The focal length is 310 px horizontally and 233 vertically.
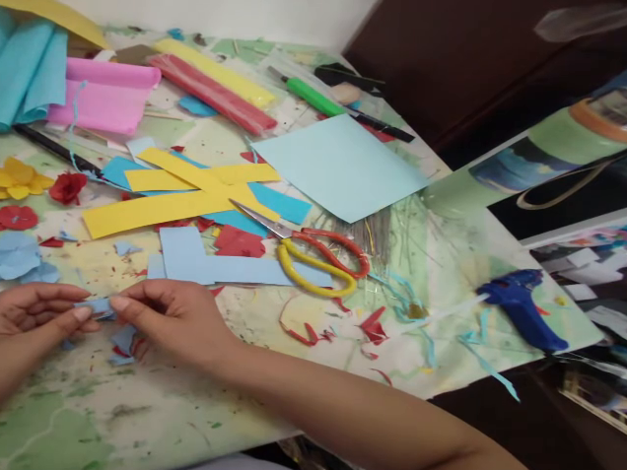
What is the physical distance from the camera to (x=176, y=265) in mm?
298

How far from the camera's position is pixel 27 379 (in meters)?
0.18

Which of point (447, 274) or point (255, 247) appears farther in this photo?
point (447, 274)

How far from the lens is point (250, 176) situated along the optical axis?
0.42 m

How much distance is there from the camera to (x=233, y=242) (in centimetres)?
34.8

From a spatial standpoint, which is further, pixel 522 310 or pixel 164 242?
pixel 522 310

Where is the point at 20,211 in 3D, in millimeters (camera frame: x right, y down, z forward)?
(-298, -35, 243)

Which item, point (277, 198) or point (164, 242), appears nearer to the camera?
point (164, 242)

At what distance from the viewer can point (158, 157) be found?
0.36 metres

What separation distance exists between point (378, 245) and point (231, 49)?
585 millimetres

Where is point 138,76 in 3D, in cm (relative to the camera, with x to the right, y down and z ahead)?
(-22.4, -28.1, 36.4)

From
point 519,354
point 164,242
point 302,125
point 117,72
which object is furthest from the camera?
point 302,125

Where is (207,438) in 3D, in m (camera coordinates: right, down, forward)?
(-0.083, 0.222, 0.232)

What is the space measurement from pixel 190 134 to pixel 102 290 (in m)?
0.32

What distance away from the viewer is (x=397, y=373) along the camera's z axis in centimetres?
35.9

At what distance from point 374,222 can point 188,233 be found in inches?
10.29

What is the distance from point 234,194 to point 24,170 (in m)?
0.24

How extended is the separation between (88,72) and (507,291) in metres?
0.65

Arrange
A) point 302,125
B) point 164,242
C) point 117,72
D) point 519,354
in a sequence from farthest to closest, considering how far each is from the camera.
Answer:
1. point 302,125
2. point 519,354
3. point 117,72
4. point 164,242

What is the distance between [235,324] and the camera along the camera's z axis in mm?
298

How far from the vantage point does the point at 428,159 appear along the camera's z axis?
647 millimetres

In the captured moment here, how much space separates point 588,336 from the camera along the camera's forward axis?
54.1cm

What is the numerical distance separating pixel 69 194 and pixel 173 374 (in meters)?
0.26
